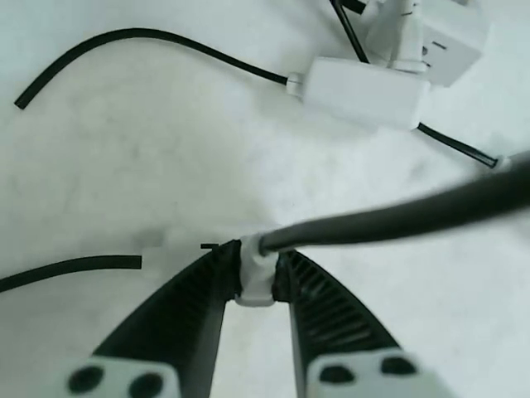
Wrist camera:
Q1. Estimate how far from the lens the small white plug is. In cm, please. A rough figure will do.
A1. About 12 centimetres.

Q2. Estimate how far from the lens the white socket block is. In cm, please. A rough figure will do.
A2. About 15 centimetres.

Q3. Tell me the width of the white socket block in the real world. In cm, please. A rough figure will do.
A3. About 2 centimetres.

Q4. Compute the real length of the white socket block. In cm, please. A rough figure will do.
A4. About 5 centimetres.

